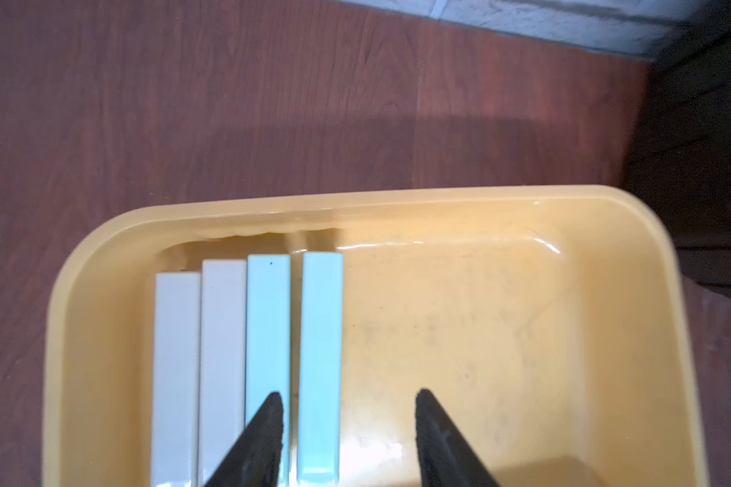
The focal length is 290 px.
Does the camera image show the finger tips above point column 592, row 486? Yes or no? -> yes
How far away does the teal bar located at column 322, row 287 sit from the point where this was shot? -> 0.184 meters
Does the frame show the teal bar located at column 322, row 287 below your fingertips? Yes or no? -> no
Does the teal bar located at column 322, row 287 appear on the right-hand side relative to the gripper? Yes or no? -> no
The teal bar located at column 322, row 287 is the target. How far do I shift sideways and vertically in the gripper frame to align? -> 0.020 meters to the left; 0.026 meters down
